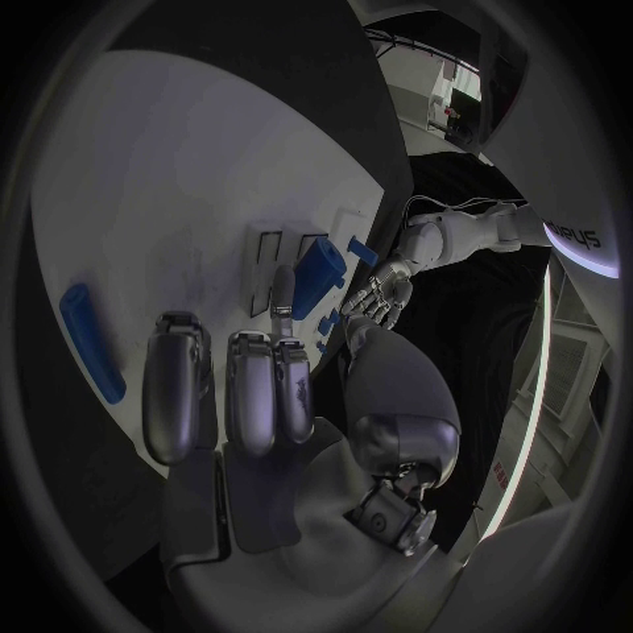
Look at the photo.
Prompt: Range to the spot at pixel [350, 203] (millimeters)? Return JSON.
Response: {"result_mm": 191}

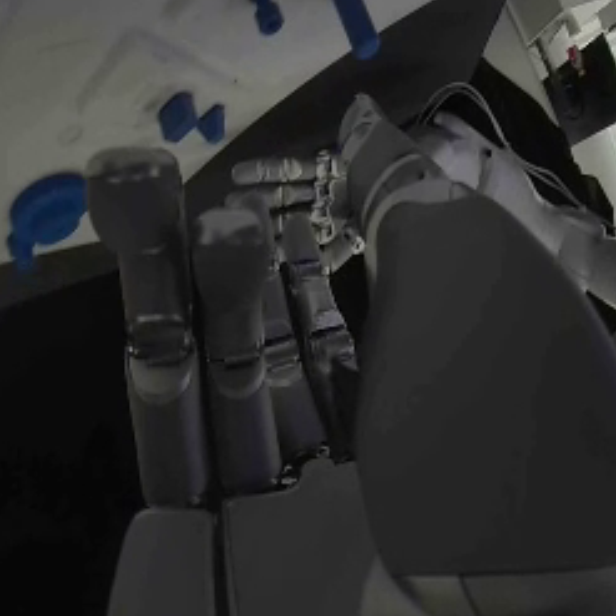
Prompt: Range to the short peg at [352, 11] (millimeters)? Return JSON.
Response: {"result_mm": 146}

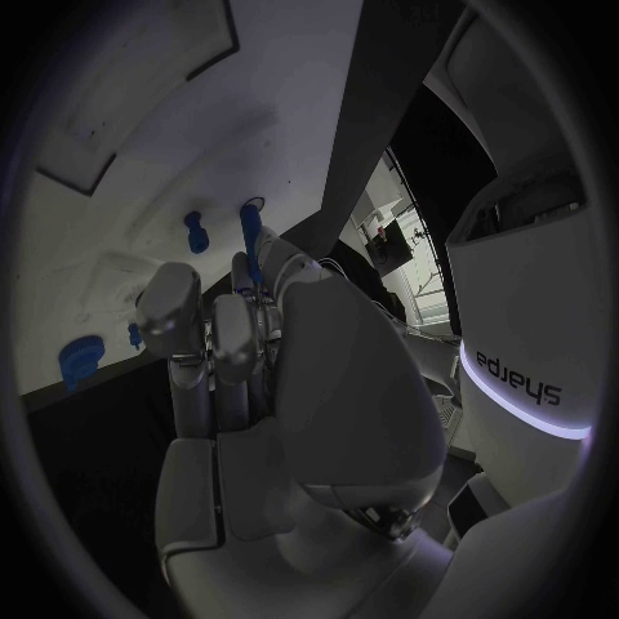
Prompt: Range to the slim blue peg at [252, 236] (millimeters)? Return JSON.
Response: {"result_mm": 122}

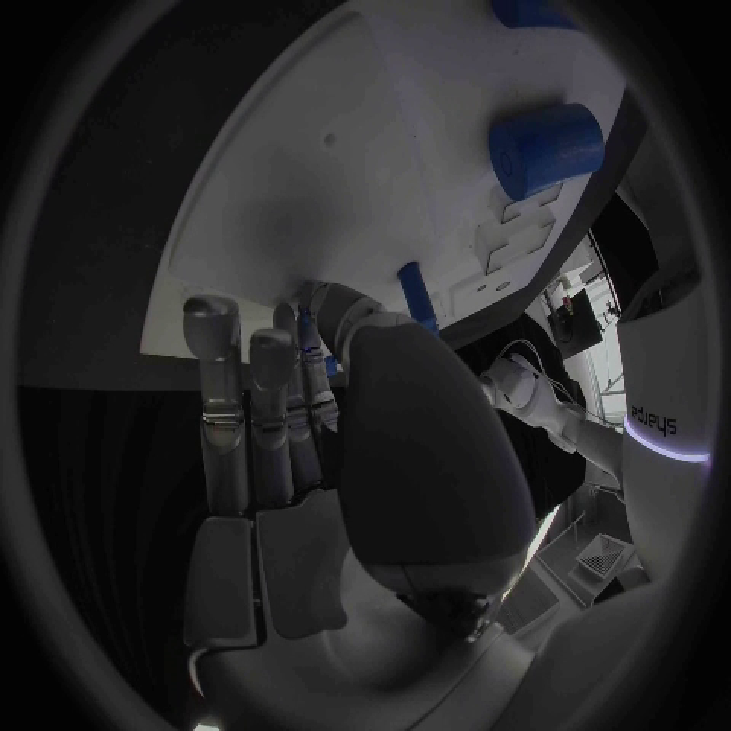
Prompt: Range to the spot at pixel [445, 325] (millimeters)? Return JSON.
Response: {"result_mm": 351}

